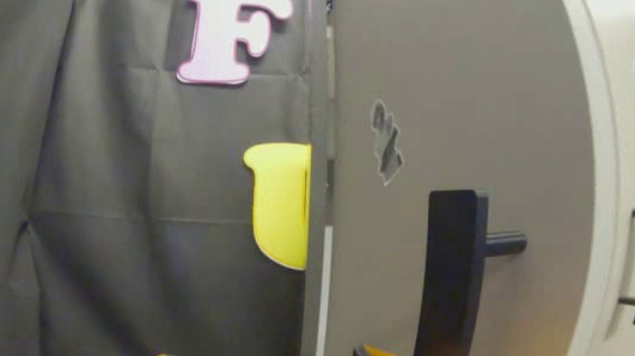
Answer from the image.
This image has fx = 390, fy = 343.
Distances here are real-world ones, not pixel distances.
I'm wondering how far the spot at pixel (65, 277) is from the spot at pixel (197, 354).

38.5cm.

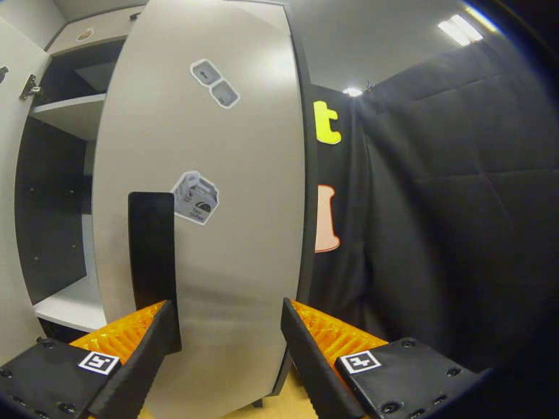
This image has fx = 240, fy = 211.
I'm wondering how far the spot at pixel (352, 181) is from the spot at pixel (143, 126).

99.0cm.

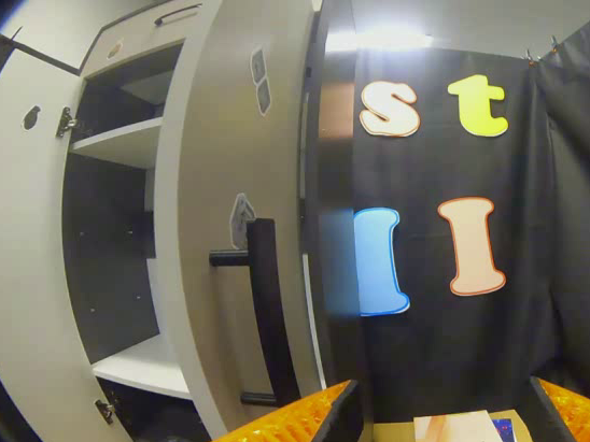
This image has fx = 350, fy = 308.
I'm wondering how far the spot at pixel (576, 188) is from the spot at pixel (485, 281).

41.2cm.

